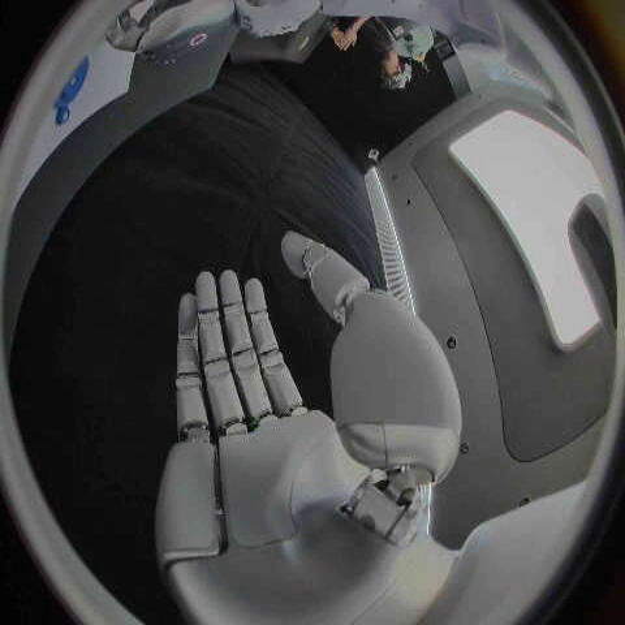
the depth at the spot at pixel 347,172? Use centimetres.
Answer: 188.1 centimetres
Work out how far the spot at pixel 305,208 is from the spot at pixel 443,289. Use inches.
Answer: 53.3 inches
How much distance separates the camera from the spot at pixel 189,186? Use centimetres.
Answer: 57.8 centimetres
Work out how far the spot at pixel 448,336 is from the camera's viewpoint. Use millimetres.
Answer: 1246 millimetres
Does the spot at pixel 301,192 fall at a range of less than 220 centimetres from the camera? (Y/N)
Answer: Y
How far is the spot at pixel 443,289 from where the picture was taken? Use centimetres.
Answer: 133.9 centimetres
